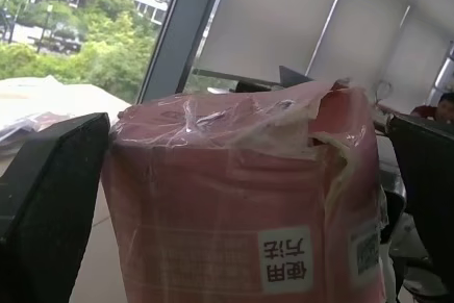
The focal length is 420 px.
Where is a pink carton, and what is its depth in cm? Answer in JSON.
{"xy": [242, 195], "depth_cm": 8.5}
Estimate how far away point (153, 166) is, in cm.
9.0
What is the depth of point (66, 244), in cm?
7.4
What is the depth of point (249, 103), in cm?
10.5
